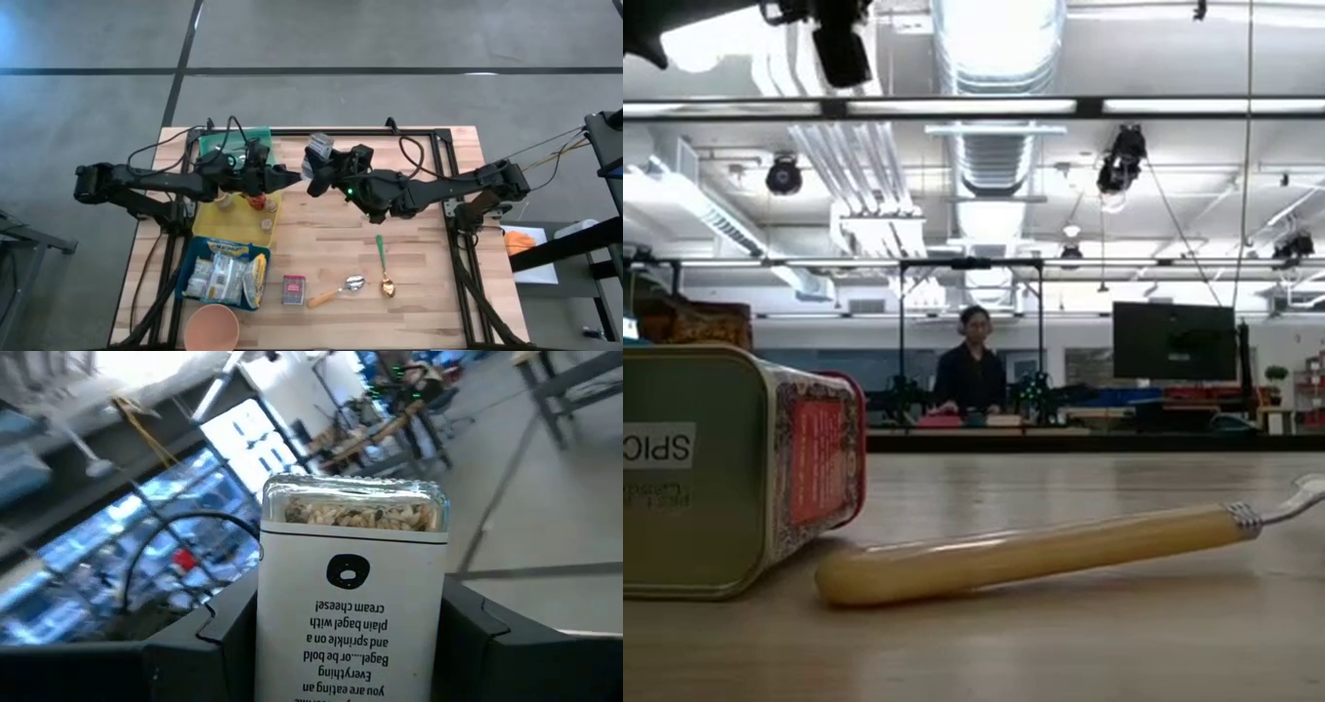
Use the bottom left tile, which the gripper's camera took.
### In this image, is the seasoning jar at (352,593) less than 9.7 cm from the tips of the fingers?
Yes

